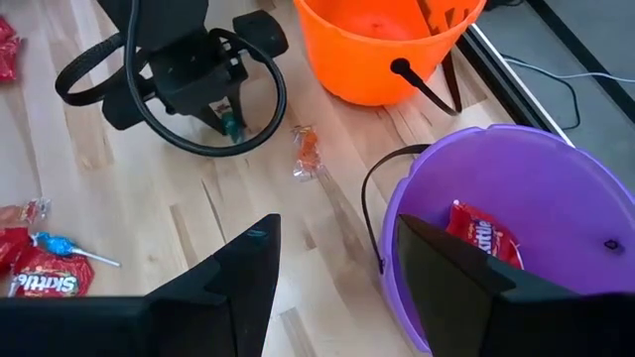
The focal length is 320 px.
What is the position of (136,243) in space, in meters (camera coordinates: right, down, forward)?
(-0.195, 0.073, 0.347)

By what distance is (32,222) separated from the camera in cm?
35.2

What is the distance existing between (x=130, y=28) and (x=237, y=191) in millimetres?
199

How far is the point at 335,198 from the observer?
0.356m

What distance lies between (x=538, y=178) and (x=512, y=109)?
0.154 metres

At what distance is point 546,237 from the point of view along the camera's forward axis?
10.81 inches

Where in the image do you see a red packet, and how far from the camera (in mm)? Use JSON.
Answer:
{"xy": [484, 233], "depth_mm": 300}

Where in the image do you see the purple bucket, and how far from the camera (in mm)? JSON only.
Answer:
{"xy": [496, 188], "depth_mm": 293}

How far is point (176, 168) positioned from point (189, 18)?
20.2cm

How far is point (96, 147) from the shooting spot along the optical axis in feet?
1.268

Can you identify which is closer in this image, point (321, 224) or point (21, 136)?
point (321, 224)

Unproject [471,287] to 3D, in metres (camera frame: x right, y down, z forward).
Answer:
(0.032, 0.023, 0.067)

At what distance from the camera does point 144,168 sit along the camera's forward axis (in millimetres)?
375

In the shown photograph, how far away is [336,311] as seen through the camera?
31.9 centimetres

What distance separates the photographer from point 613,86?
1327 millimetres

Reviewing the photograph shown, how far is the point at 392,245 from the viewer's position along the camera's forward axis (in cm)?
20.8

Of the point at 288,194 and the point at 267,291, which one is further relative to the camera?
the point at 288,194

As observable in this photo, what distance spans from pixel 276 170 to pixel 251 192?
3.8cm

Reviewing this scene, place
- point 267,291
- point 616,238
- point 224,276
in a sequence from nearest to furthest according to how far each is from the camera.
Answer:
point 224,276
point 267,291
point 616,238
